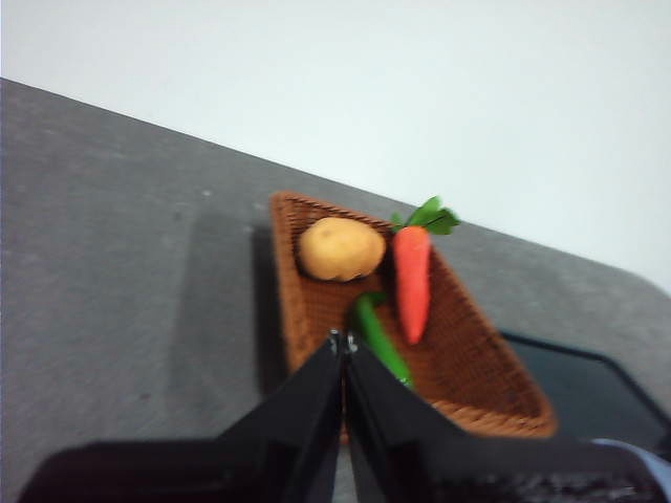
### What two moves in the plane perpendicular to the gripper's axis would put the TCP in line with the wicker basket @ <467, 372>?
You'd move 4.0 inches right and 6.3 inches down.

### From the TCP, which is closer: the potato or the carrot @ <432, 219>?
The potato.

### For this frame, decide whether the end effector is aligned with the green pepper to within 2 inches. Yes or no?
no

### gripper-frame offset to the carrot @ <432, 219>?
Shift 3.8 inches right, 3.1 inches down and 15.7 inches forward.

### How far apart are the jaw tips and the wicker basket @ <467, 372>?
Close to 11.6 inches.

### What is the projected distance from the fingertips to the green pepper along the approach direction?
Roughly 9.2 inches ahead of the tips.

